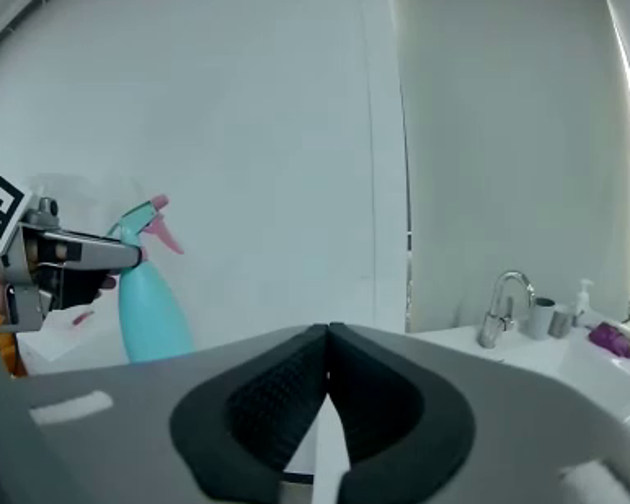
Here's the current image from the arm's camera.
Camera-wise, pixel (x=488, y=211) or the white wall @ (x=232, y=113), which is closer? Answer in JSON.
Answer: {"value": "white wall @ (x=232, y=113)"}
Locate any whole bottle and estimate the distance from the camera (millimeters). Answer in JSON.
Answer: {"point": [150, 299], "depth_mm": 253}
